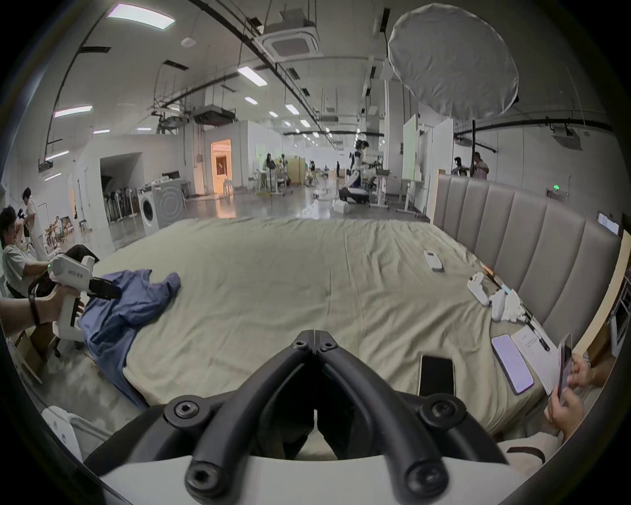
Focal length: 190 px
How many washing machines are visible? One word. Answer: One
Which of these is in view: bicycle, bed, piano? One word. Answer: Bed
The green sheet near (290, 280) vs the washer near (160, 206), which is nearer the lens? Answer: the green sheet
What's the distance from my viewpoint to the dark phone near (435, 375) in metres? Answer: 0.24m
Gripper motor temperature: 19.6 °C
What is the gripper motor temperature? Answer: 19.6 °C
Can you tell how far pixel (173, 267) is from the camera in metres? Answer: 0.58m
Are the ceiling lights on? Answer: Yes, they are on
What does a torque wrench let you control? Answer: How tightly a bolt is turned
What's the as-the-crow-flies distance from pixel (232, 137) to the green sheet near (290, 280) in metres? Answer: 7.78m
